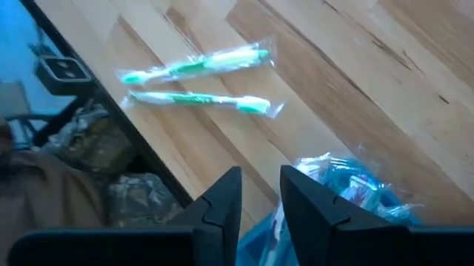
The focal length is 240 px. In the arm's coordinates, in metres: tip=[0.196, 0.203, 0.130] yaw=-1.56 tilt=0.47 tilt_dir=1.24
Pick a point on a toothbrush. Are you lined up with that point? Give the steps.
Toothbrush: at (244, 56)
Where the gripper would land: (316, 125)
Gap right in the image ≈ -0.075 m
Gap up in the image ≈ 0.067 m
Image right, in the arm's axes = (cos(yaw), sin(yaw)) = (cos(-1.56), sin(-1.56)) = (0.011, -1.000)
Image up, in the arm's axes = (-sin(yaw), cos(yaw)) = (1.000, 0.011)
Move = gap right × image right + gap up × image up = -0.075 × (0.011, -1.000) + 0.067 × (1.000, 0.011) = (0.066, 0.076) m
Goal = tip + move = (0.196, 0.203) + (0.066, 0.076) = (0.262, 0.279) m
Length of the move = √(0.066² + 0.076²) = 0.101 m
Lined up (within 0.02 m)? 0.101 ≥ 0.02, so no
